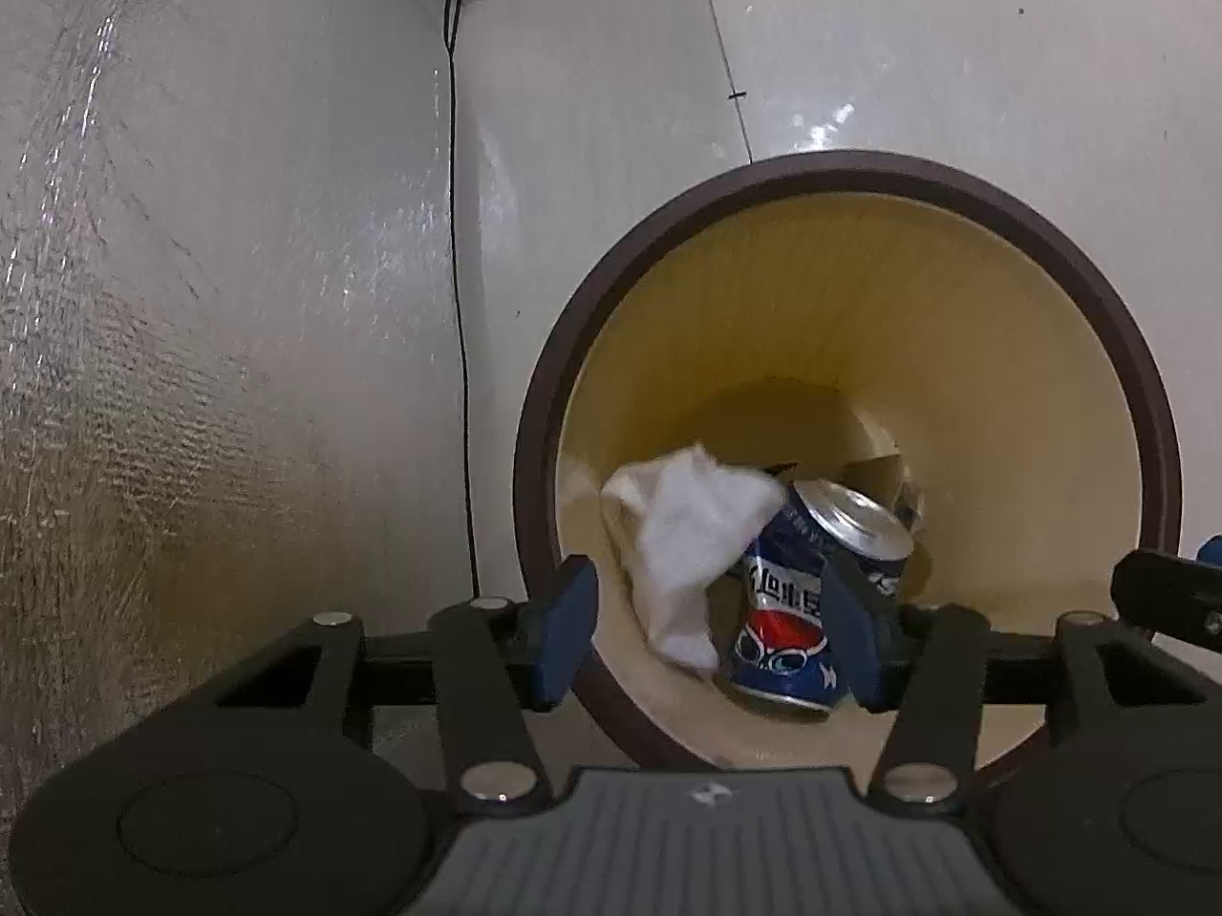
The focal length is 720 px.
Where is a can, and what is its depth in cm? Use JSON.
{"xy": [782, 656], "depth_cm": 30.6}
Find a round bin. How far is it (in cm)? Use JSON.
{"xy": [830, 308], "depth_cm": 35.9}
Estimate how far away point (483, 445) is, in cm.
48.7
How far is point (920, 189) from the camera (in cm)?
25.6
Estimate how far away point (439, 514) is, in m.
0.415
